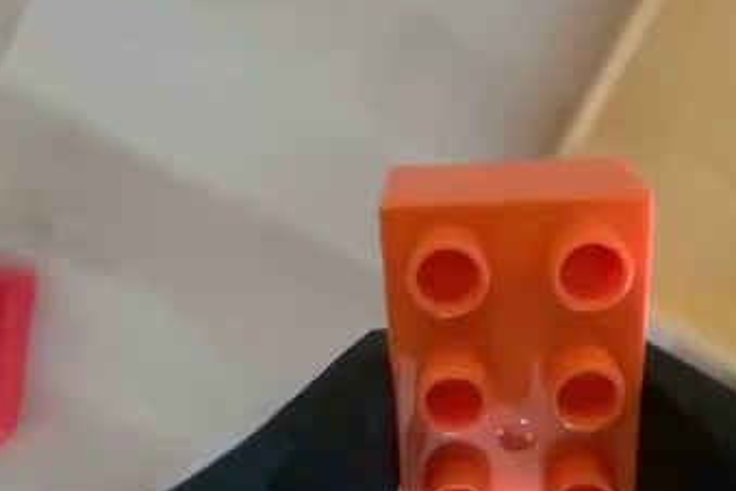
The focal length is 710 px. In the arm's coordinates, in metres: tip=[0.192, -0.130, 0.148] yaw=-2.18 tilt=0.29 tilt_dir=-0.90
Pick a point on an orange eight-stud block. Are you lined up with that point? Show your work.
Orange eight-stud block: pixel (515, 444)
Going straight down, the gripper lands at: (500, 383)
Offset right in the picture: about -0.001 m
Offset up in the picture: about -0.003 m
Picture right, in the arm's axes = (cos(yaw), sin(yaw)) = (cos(-2.18), sin(-2.18)) = (-0.572, -0.820)
Picture up, in the arm's axes = (-sin(yaw), cos(yaw)) = (0.820, -0.572)
Move = offset right * picture right + offset up * picture up = -0.001 * (-0.572, -0.820) + (-0.003) * (0.820, -0.572) = (-0.002, 0.003) m
Goal = tip + move = (0.192, -0.130) + (-0.002, 0.003) = (0.190, -0.127) m
Distance to move = sqrt((-0.002)^2 + 0.003^2) = 0.004 m
Lined up (within 0.02 m)? 0.004 < 0.02, so yes
